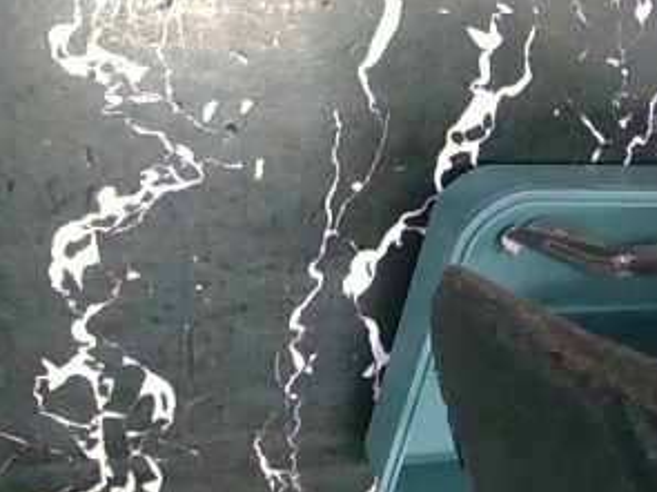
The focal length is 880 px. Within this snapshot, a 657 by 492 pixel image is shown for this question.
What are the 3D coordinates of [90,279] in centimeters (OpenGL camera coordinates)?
(-8.1, -1.2, -29.1)

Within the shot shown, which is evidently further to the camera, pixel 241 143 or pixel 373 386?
pixel 373 386

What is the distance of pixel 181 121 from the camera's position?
0.884 ft

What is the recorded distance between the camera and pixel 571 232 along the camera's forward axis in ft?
1.159

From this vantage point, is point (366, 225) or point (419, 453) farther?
point (419, 453)

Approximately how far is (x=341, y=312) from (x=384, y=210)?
0.045m

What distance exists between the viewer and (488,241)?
0.340m

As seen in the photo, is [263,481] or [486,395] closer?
[486,395]

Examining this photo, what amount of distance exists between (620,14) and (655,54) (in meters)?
0.024

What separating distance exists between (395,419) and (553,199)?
0.341ft

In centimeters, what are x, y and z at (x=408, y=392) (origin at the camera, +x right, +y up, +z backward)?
(2.8, -5.3, -33.4)

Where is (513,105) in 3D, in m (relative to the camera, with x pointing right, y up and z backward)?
(0.062, 0.049, -0.311)

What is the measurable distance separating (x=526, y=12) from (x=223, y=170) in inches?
4.36

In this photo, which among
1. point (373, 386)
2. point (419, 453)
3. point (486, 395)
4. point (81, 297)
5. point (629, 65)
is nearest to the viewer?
point (486, 395)

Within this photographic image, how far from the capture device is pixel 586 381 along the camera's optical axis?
100 mm

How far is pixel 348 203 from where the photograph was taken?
31.0 cm

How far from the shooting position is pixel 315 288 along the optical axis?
1.074ft

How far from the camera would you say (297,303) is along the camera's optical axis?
328mm

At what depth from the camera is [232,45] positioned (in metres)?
0.262

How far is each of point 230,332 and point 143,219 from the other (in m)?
0.062

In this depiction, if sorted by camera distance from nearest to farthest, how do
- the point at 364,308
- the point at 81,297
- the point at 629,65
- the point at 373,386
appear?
the point at 81,297 → the point at 629,65 → the point at 364,308 → the point at 373,386

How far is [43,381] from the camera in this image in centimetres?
30.9

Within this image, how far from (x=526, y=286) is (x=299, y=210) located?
4.17 inches
